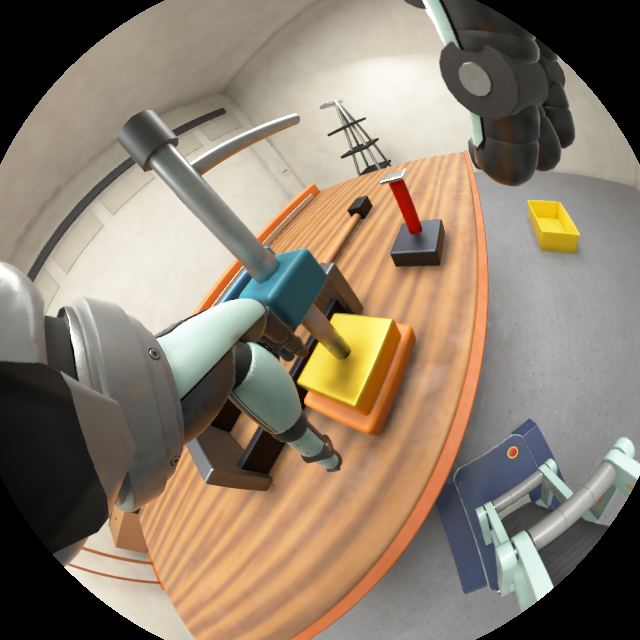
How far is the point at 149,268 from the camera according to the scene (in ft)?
6.830

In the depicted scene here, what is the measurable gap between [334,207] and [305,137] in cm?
313.8

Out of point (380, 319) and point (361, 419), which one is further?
point (380, 319)

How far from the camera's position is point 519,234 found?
1.104 meters

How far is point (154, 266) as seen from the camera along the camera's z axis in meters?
2.129

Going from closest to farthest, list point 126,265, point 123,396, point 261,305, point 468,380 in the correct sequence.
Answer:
point 123,396 < point 261,305 < point 468,380 < point 126,265

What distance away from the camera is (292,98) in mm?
2045

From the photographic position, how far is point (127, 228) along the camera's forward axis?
1.755m

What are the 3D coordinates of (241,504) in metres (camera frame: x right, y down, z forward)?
(-0.141, 0.332, 0.267)

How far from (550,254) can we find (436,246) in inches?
62.53

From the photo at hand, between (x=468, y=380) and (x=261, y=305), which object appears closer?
(x=261, y=305)

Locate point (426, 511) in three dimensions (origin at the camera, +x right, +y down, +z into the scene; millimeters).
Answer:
(119, 213, 149)

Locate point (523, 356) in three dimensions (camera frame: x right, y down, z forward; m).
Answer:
(1.062, 0.190, 0.749)

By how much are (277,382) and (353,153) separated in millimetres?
2300

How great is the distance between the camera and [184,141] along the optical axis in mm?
1951

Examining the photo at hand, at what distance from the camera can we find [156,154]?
8.6cm

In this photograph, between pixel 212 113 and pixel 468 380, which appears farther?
pixel 212 113

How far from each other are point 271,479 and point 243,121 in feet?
15.289

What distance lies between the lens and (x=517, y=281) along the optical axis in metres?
0.967

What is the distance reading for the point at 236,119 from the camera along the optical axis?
2408 mm

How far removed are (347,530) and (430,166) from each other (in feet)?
3.766

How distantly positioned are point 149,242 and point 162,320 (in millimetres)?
1047

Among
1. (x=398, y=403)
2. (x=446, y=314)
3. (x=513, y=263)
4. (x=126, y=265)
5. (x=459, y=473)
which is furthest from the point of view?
(x=126, y=265)
